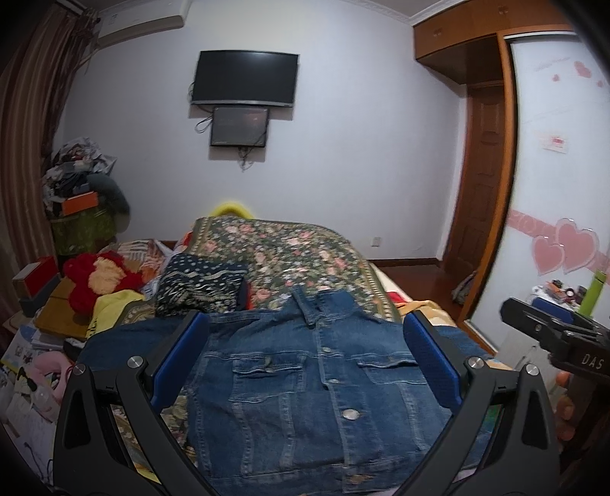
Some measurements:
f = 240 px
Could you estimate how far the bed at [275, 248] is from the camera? 917 mm
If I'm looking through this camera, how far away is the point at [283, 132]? 1531 mm
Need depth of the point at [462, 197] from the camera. 1900 mm
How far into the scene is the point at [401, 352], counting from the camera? 416 mm
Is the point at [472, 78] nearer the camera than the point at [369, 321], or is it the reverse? the point at [369, 321]
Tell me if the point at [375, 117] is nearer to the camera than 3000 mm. yes
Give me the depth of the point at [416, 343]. 95 mm
